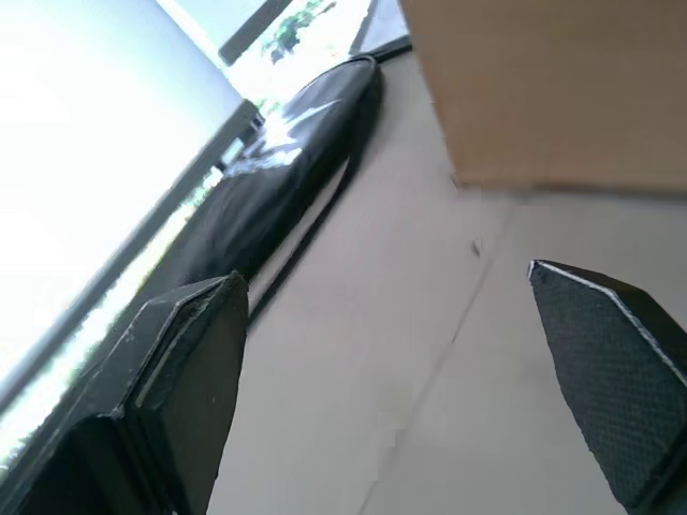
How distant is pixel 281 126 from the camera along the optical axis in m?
0.542

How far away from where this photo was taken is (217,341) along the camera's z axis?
2.97 inches

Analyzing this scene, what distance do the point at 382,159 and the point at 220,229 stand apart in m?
0.177

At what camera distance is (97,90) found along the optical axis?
605 millimetres

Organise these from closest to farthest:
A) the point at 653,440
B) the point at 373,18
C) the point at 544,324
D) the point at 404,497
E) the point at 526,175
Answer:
1. the point at 653,440
2. the point at 544,324
3. the point at 404,497
4. the point at 526,175
5. the point at 373,18

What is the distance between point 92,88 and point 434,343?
623 mm

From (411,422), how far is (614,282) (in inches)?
6.32

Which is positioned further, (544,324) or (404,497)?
(404,497)

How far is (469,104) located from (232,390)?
0.720 ft

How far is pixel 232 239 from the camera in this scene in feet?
1.354

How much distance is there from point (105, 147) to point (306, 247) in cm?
42.5

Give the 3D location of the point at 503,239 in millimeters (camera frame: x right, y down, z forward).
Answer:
(94, -11, 252)

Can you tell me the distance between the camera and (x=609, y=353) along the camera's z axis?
0.234 ft

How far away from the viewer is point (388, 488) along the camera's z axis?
0.657 feet

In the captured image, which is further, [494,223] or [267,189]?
[267,189]

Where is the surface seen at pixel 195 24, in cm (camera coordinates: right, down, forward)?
(-24.4, -38.2, 68.7)

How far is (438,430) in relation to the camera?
203mm

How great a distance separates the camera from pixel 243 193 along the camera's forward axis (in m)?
0.451

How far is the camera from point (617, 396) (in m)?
0.070

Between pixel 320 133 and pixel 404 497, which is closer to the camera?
pixel 404 497

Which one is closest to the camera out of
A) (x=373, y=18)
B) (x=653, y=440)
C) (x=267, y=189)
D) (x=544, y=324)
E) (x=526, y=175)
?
(x=653, y=440)

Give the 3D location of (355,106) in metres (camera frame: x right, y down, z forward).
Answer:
(0.011, -0.160, 0.448)
